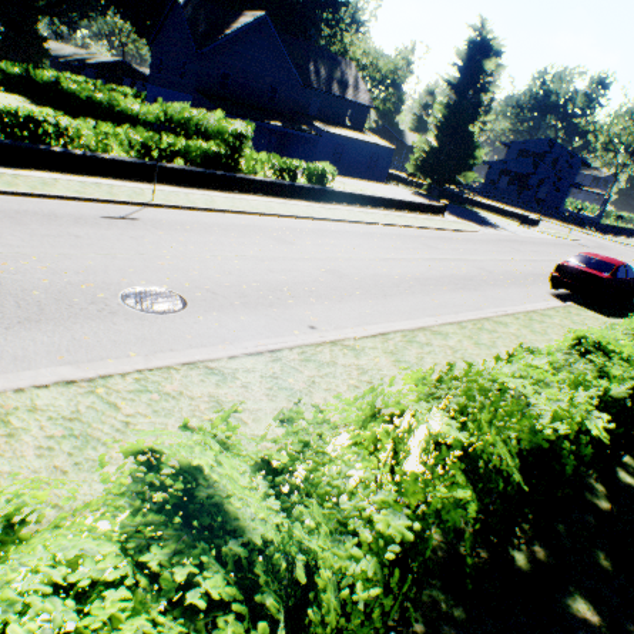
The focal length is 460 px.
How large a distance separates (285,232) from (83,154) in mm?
7531

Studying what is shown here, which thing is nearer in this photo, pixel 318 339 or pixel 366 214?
pixel 318 339

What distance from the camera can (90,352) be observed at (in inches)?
243

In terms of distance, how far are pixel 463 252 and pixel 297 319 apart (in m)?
13.3

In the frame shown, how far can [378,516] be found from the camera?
242cm

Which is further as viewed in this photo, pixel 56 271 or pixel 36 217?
pixel 36 217

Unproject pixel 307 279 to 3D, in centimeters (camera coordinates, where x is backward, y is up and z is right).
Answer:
(-1124, 95, -24)

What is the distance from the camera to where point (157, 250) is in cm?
1049

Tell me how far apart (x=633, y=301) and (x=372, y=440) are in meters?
19.0

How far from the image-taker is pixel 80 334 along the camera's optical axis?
6510 mm

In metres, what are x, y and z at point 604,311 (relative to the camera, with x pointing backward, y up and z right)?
(-15.80, 0.26, 9.79)

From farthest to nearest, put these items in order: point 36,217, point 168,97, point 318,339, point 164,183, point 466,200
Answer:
point 466,200 → point 168,97 → point 164,183 → point 36,217 → point 318,339

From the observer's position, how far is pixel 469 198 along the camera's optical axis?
43869mm

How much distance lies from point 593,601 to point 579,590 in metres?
0.13

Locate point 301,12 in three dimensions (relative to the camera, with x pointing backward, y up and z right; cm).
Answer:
(-4490, 3171, -159)

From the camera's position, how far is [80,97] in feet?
101

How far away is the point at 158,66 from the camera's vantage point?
4021 centimetres

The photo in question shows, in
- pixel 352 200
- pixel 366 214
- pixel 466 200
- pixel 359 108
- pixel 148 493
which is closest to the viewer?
pixel 148 493

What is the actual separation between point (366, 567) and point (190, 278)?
777 centimetres

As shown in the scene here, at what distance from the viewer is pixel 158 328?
723 cm

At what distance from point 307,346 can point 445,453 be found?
190 inches

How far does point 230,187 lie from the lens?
19.3 metres

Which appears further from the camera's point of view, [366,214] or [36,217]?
[366,214]
